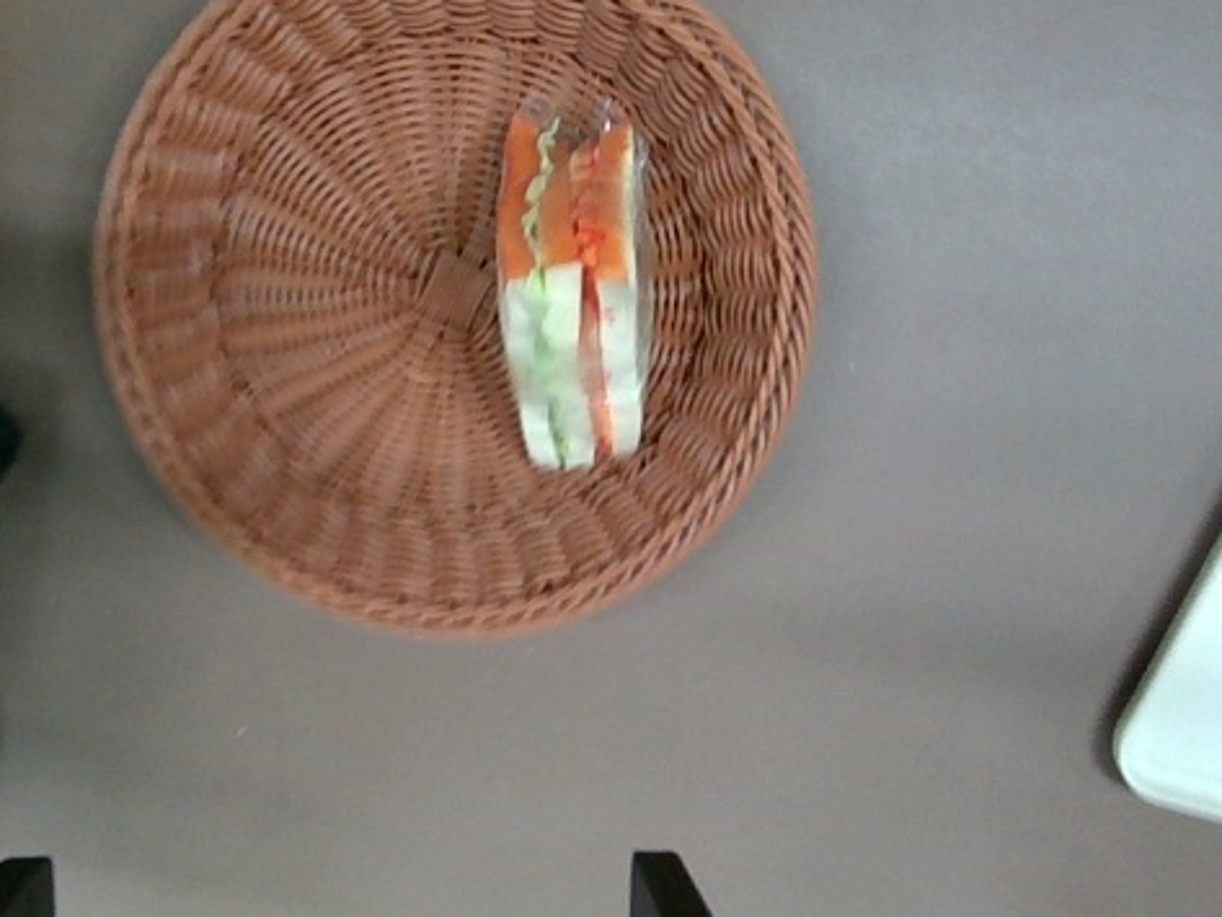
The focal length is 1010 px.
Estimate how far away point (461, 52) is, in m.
0.419
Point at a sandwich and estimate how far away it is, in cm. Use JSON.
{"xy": [572, 288], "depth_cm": 33.8}
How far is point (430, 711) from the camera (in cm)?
51.7
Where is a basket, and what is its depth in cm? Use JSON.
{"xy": [246, 352], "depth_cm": 45.7}
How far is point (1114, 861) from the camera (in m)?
0.532
